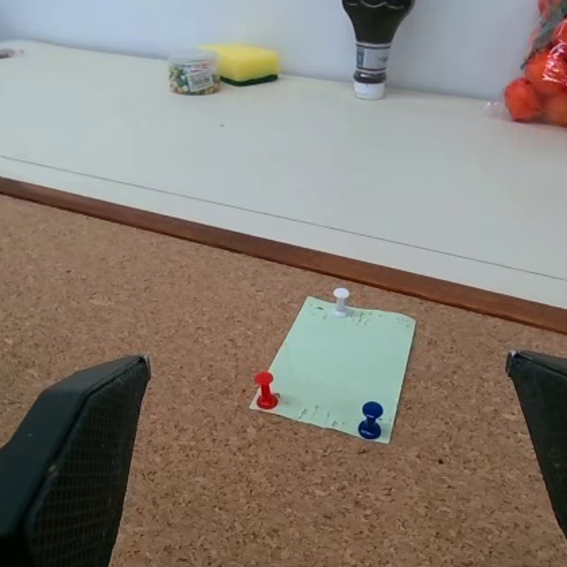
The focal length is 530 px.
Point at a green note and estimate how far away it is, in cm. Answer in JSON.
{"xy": [345, 365], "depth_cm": 20.8}
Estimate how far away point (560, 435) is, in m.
0.08
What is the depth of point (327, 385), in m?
0.20
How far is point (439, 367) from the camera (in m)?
0.21
